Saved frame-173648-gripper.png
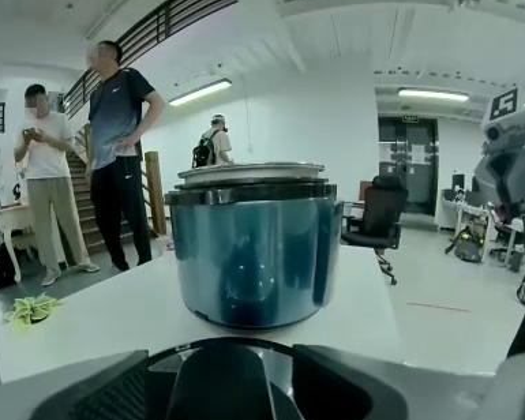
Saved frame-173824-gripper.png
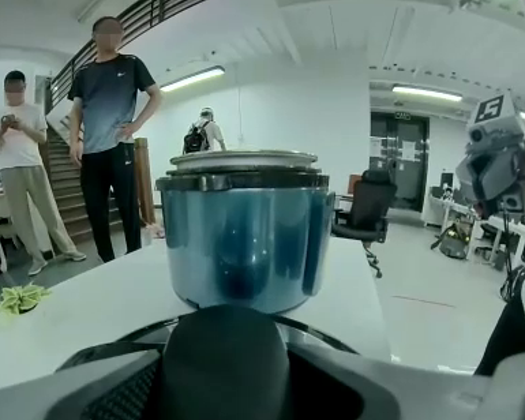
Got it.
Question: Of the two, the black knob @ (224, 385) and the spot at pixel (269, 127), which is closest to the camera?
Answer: The black knob @ (224, 385)

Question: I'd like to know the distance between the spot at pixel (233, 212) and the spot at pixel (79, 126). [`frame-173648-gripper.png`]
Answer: 19.0 ft

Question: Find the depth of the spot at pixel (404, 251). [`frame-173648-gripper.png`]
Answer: 9.7 ft

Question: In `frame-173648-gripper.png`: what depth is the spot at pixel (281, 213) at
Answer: 0.7 ft

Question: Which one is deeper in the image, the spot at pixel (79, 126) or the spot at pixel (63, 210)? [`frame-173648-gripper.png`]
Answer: The spot at pixel (79, 126)

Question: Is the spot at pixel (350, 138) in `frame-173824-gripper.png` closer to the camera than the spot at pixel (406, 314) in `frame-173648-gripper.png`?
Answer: No

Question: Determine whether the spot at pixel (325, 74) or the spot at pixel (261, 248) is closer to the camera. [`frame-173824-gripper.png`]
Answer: The spot at pixel (261, 248)

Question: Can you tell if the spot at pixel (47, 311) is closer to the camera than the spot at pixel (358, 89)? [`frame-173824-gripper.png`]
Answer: Yes

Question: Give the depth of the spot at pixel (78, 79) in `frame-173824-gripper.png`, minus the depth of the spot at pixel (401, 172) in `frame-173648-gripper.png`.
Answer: -13.2 ft

